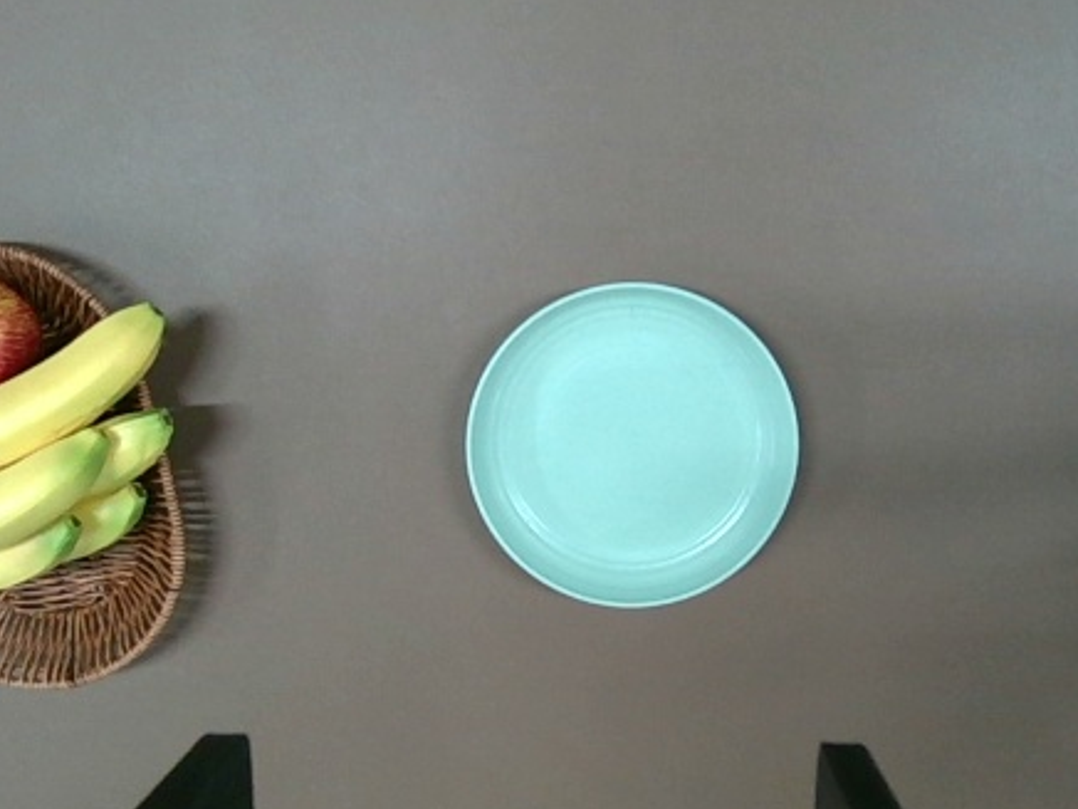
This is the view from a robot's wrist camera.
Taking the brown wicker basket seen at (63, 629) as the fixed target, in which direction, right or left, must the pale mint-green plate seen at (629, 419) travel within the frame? left
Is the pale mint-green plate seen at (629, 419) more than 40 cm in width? no
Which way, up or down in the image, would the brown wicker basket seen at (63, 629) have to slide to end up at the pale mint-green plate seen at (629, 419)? up
